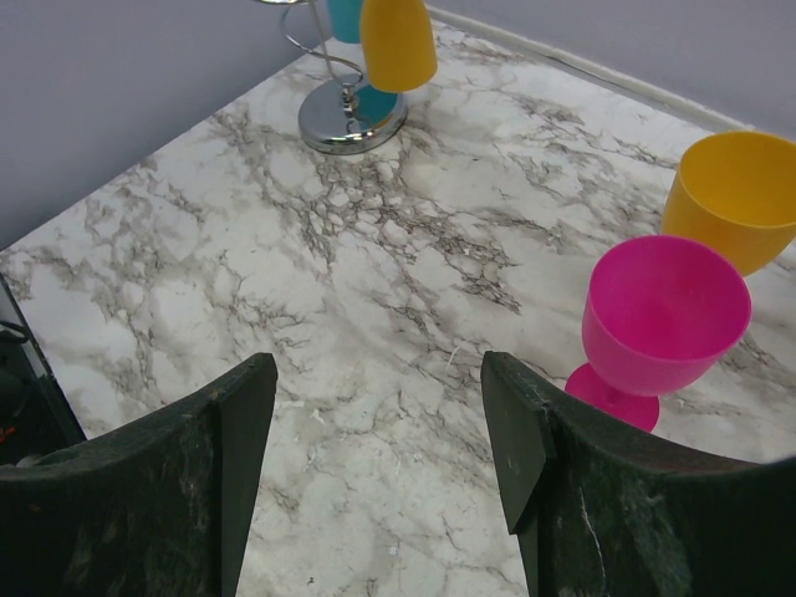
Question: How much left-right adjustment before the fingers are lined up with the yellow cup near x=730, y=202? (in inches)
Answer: It's 9.5 inches to the right.

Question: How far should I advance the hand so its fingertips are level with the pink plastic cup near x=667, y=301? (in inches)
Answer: Approximately 4.7 inches.

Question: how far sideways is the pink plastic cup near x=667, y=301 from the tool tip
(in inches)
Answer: Maybe 7.2 inches to the right.

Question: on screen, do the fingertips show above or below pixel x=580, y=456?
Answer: The fingertips appear above pixel x=580, y=456 in the image.

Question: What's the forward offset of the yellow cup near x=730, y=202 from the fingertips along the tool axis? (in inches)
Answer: Looks like 7.3 inches.

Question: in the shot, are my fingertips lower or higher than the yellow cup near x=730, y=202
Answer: In the shot, the fingertips appear lower than the yellow cup near x=730, y=202.

